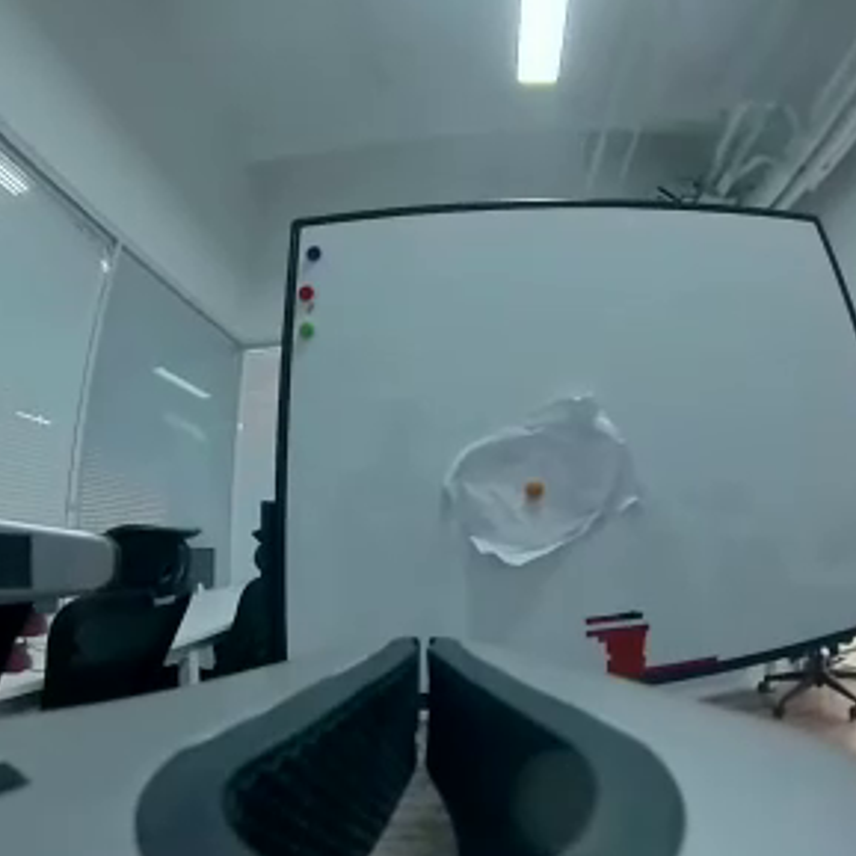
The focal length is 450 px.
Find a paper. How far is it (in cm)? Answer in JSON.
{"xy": [549, 478], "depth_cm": 70.4}
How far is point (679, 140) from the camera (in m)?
2.669
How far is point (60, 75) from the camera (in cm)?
133.2
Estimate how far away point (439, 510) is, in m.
0.707
